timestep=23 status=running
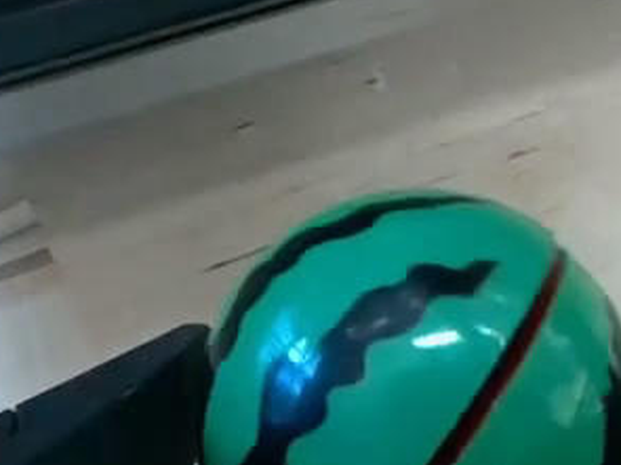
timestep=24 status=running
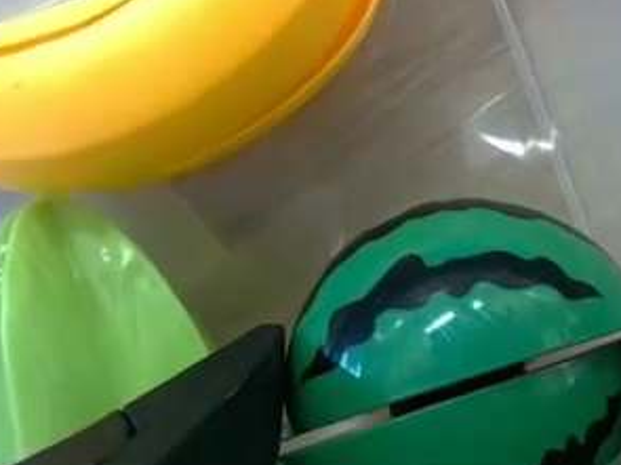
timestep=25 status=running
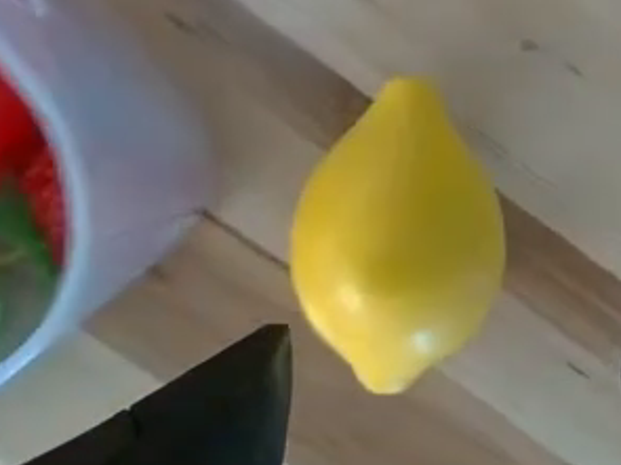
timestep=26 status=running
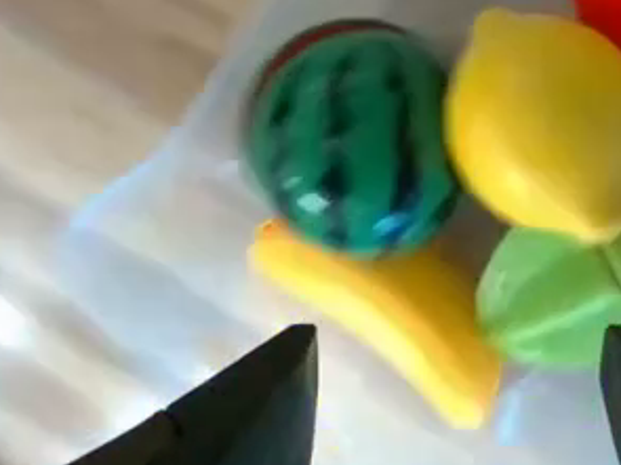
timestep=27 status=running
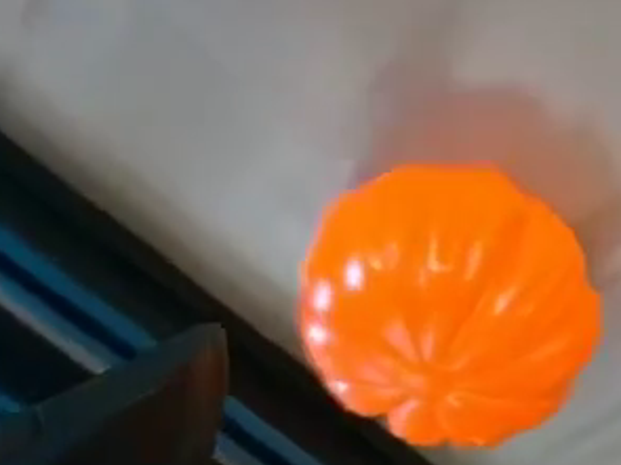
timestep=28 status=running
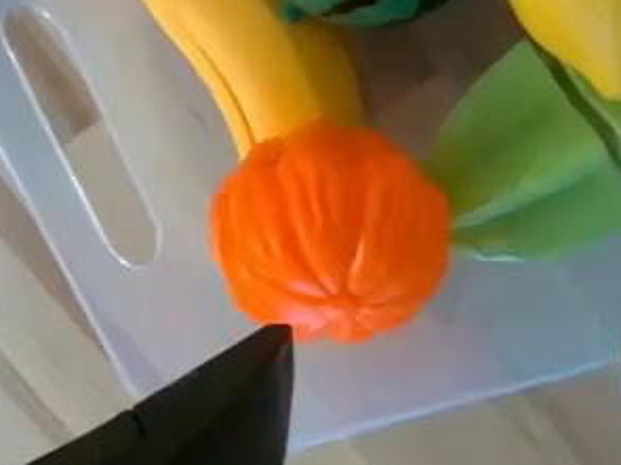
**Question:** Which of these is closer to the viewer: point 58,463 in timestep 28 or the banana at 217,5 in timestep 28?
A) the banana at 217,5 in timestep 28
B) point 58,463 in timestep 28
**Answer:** B

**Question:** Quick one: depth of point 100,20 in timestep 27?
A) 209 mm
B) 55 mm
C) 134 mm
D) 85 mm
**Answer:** C

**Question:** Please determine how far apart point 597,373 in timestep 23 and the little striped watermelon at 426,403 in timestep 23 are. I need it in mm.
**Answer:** 22 mm

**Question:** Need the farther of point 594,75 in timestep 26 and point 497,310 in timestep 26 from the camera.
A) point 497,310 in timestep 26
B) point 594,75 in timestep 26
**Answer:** A

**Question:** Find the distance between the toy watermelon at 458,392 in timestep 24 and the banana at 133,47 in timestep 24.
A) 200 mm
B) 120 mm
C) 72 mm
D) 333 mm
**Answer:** C

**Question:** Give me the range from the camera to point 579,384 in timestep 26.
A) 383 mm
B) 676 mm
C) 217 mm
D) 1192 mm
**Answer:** C

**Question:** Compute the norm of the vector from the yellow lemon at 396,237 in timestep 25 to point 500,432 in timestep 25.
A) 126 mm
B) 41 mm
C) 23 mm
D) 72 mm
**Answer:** D

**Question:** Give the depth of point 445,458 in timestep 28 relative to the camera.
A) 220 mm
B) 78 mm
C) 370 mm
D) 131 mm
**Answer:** A

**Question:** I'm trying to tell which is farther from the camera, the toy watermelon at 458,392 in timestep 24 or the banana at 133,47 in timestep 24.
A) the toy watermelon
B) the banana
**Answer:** B

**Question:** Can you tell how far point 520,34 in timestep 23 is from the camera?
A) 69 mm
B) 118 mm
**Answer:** B

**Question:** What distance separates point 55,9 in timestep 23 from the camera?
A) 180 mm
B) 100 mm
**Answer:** B

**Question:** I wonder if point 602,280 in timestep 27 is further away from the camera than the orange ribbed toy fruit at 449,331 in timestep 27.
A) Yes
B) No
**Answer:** A

